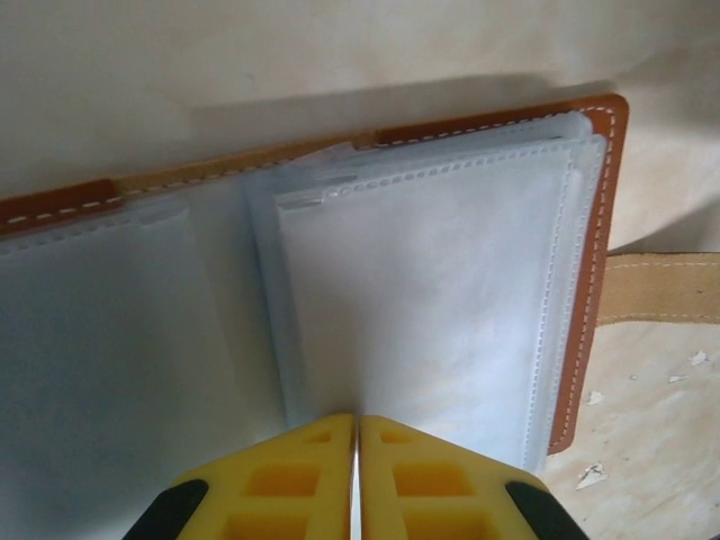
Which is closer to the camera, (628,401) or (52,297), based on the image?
(52,297)

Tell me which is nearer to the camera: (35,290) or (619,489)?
(35,290)

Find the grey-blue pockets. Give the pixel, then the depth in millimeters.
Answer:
[450, 282], 83 millimeters

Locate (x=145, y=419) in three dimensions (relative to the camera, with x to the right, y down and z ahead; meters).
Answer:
(-0.037, 0.026, 0.078)

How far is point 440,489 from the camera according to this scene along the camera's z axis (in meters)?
0.072

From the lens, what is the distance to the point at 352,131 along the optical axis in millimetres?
79

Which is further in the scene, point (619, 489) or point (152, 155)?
point (619, 489)

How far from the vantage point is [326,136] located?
0.078 m

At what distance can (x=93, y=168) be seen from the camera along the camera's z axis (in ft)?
0.220

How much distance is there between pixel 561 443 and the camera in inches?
5.54

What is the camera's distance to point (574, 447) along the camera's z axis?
150mm

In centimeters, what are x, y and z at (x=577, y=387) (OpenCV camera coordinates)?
(6.6, 3.3, 12.9)

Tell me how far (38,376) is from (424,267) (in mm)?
65

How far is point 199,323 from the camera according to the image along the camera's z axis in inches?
2.98

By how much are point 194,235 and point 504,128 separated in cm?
6.0

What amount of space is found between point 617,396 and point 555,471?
3.4 cm

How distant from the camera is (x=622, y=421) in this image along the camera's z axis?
15.5cm

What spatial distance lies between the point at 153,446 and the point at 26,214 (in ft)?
0.148
